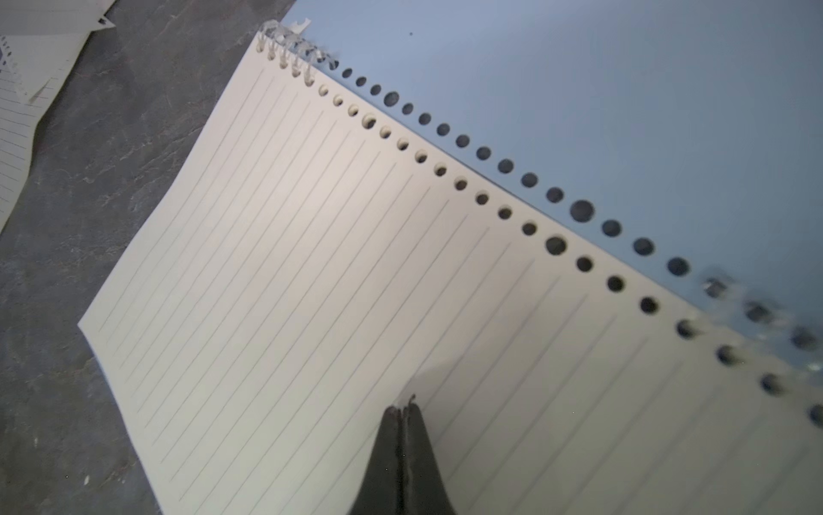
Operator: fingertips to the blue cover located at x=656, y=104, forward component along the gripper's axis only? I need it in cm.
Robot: 3.4 centimeters
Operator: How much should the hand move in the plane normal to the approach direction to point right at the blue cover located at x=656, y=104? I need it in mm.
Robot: 75 millimeters to the right, then 87 millimeters up
